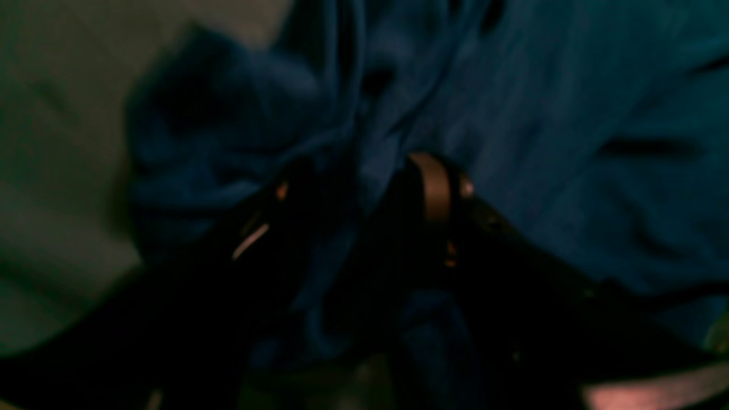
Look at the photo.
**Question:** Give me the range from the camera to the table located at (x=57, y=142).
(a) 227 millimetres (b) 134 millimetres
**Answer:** (b) 134 millimetres

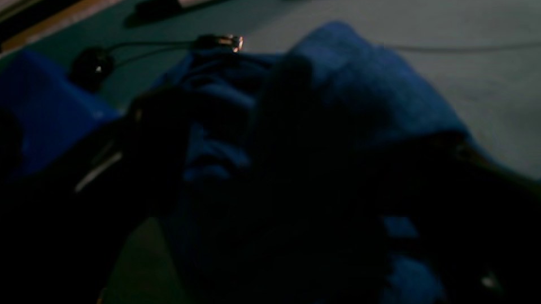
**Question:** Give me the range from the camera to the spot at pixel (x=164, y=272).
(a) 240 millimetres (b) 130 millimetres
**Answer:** (a) 240 millimetres

